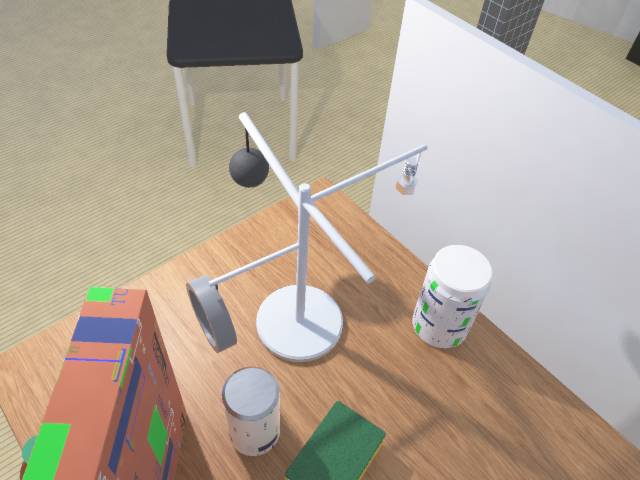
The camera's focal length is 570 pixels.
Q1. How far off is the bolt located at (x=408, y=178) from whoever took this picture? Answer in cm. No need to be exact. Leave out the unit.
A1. 72

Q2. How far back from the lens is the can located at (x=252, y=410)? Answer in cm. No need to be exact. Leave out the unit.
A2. 63

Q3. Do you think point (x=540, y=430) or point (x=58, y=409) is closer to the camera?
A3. point (x=58, y=409)

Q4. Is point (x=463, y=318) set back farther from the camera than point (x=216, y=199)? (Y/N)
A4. N

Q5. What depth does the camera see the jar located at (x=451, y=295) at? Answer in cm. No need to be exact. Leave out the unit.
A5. 73

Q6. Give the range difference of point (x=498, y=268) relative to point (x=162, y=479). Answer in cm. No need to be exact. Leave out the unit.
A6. 40

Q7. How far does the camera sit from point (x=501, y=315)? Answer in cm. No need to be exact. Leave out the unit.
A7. 109

